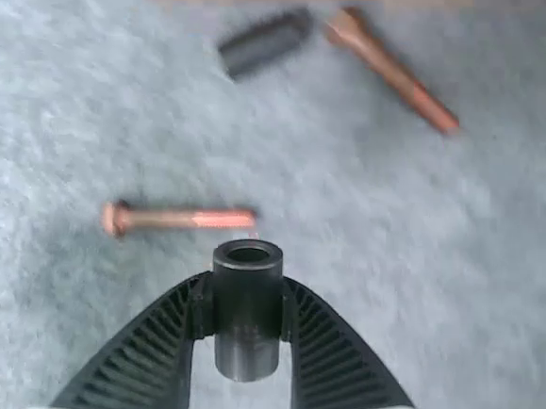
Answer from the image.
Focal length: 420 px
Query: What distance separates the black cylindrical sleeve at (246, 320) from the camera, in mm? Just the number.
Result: 118
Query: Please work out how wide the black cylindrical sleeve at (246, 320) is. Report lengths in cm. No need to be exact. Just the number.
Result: 2
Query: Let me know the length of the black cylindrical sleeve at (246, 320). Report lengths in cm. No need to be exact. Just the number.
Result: 4
